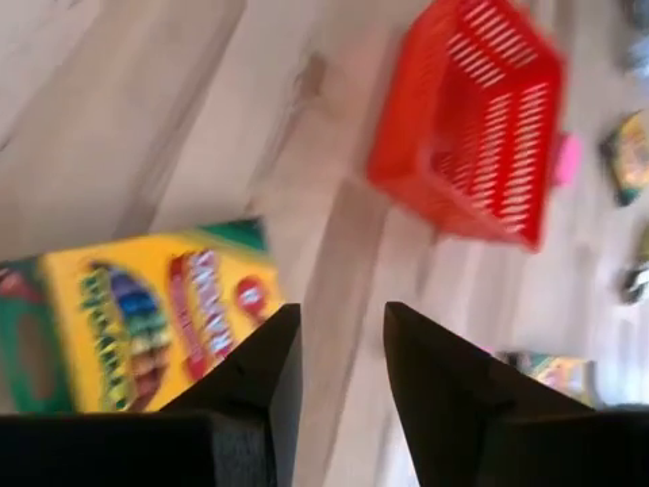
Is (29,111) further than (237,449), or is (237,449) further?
(29,111)

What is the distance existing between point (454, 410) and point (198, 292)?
0.140 metres

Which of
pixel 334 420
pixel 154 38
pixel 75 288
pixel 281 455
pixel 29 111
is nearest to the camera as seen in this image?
pixel 281 455

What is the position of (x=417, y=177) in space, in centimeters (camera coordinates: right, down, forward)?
(4.8, -3.4, 23.3)

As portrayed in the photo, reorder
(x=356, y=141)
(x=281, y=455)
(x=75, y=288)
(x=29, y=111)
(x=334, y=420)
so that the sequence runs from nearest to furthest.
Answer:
(x=281, y=455) → (x=75, y=288) → (x=29, y=111) → (x=334, y=420) → (x=356, y=141)

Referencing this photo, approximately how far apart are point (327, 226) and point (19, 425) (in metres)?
0.221

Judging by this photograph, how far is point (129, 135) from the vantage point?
0.195m

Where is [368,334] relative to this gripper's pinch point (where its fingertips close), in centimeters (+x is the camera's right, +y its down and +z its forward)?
(1.9, 3.5, 15.2)

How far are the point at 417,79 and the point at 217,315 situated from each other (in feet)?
0.581

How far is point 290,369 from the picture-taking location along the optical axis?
7.7 cm

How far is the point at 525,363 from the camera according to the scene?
1.107 ft

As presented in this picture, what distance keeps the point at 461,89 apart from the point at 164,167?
23.1 cm

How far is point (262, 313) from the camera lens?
0.208 metres

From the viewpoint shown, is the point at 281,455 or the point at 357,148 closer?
the point at 281,455

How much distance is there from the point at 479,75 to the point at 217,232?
240 millimetres

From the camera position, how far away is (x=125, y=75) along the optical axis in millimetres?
197

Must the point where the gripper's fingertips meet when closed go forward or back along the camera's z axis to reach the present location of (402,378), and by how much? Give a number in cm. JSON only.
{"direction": "back", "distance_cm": 1.9}

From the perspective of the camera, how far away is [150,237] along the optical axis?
0.179 metres

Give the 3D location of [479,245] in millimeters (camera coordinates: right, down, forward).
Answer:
(114, 2, 328)

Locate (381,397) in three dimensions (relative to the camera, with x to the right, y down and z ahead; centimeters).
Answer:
(3.4, 9.2, 26.4)

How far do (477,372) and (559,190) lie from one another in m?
0.387

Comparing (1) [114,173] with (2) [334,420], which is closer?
(1) [114,173]

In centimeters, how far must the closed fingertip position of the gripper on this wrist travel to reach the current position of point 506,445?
5.7

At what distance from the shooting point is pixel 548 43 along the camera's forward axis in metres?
0.304

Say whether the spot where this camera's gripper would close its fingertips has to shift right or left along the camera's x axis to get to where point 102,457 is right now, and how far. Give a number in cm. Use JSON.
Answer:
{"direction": "left", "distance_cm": 2.5}

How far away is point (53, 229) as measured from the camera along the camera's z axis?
17.5cm

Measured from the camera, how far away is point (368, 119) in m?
0.278
